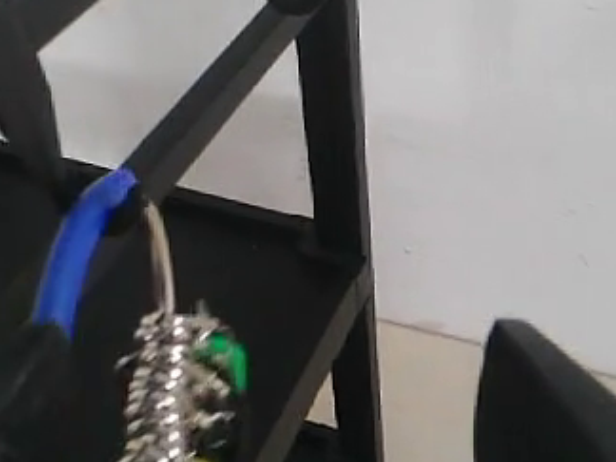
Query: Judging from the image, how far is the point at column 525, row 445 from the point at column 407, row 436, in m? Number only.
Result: 0.466
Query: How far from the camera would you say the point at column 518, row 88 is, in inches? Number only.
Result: 18.1
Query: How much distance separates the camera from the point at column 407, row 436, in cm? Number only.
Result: 55.8
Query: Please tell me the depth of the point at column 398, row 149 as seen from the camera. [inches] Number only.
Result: 20.3
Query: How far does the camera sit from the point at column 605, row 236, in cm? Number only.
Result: 50.5
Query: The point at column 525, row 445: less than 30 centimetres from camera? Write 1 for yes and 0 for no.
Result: 1
